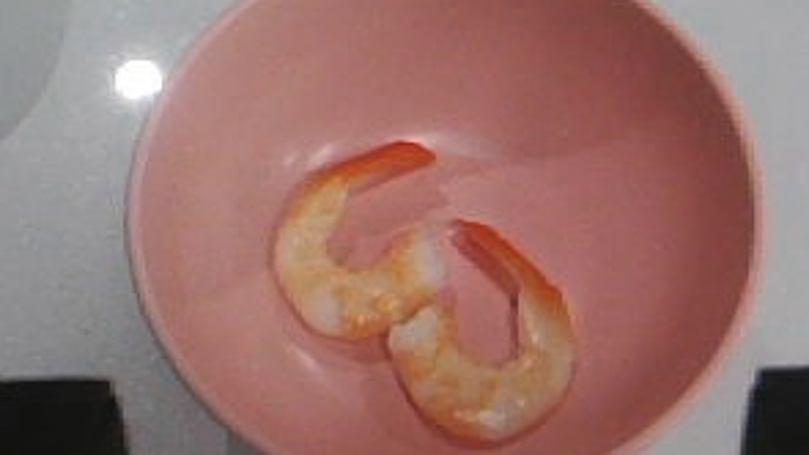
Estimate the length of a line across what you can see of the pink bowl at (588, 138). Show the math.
Actual size: about 13.3 cm
Opposite edges: (130, 222), (758, 222)
Apparent size = 758 - 130 = 628 px
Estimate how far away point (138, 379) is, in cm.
33.1
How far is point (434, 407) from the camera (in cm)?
31.0
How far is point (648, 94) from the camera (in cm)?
31.8
